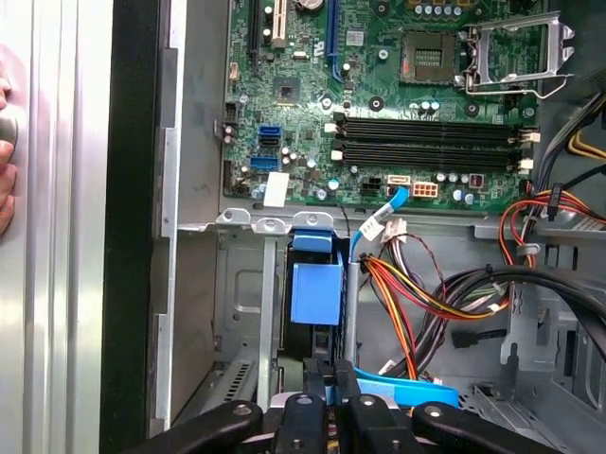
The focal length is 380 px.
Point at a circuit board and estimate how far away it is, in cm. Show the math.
Location: (385, 61)
Opposite edges: (226, 94), (536, 107)
Size in the image = √((536 − 226)² + (107 − 94)²) = 310 px
Real size ≈ 24.4 cm
Distance = focal length × real size ÷ size in the image = 380 × 24.4 ÷ 310 = 29.9 cm
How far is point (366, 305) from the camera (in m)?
0.315
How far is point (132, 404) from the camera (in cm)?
15.0
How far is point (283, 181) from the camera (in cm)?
24.3
